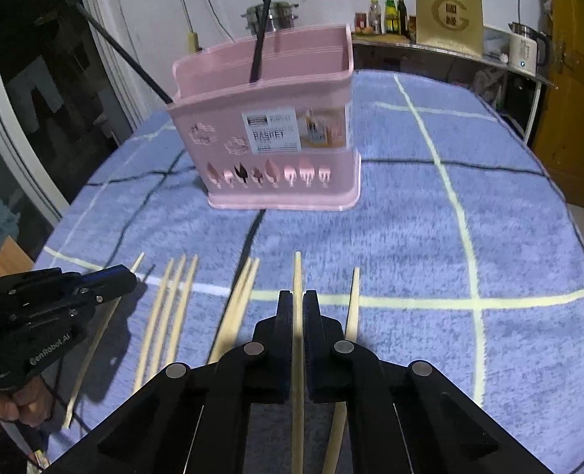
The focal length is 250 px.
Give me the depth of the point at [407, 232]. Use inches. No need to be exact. Somewhere near 7 inches.
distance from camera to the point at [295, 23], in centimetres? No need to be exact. 107 centimetres.
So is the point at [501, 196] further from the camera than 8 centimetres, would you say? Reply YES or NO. YES
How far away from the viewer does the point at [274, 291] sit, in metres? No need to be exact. Maybe 0.17 metres.
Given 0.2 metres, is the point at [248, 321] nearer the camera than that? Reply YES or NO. YES
